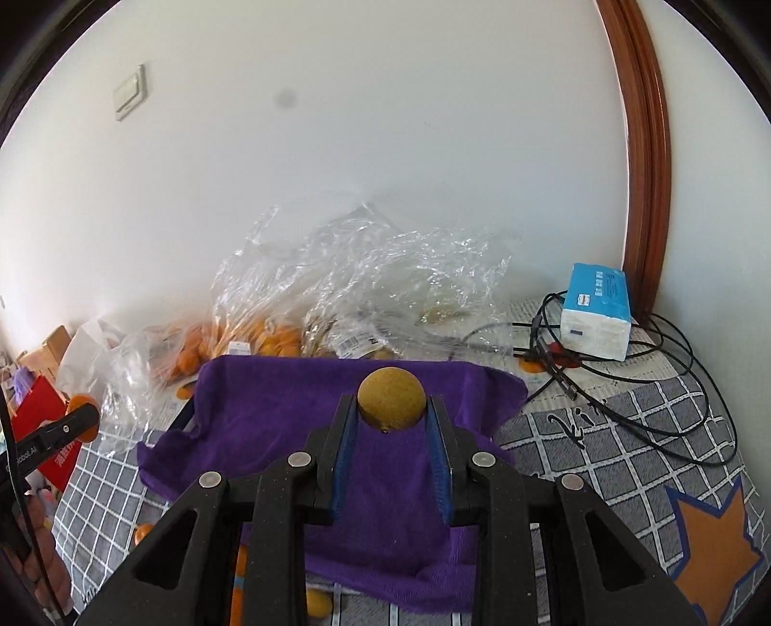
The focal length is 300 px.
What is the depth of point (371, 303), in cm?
36.8
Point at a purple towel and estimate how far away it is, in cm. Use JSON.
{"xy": [389, 546], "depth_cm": 17.8}
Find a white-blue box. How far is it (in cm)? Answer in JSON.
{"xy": [595, 324], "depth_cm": 27.5}
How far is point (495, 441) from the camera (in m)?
0.239
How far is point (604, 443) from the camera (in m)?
0.206
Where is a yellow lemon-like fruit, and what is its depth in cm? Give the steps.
Position in the image: (392, 398)
Endpoints: (358, 404), (424, 393)
Apparent size = sqrt((424 - 358)^2 + (404 - 393)^2) = 67 px
Physical size ≈ 2.7 cm
Depth = focal length * physical size / apparent size = 300 * 2.7 / 67 = 12.1 cm
